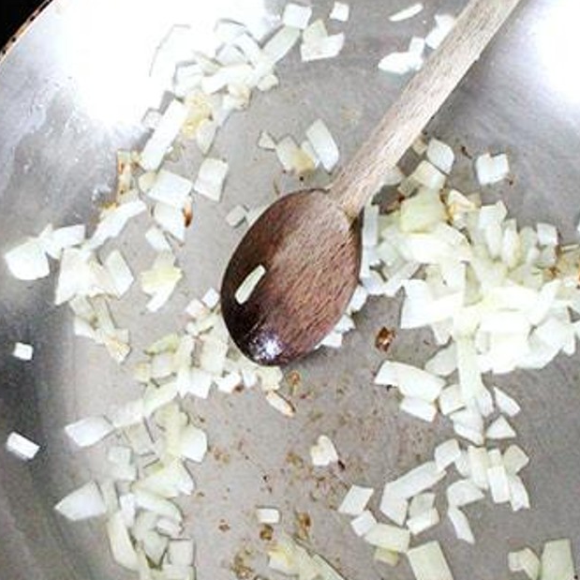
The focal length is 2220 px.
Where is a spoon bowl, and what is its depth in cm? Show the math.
Position in the image: (291, 276)
Opposite edges: (253, 359), (330, 194)
Span in pixels = √((330 - 253)² + (359 - 194)²) = 182 px
Real span ≈ 6.5 cm
Distance = focal length · real span / span in pixels = 2220 · 6.5 / 182 = 79.3 cm
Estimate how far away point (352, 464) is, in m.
0.806
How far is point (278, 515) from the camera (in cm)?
80.4
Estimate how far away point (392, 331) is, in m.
0.816
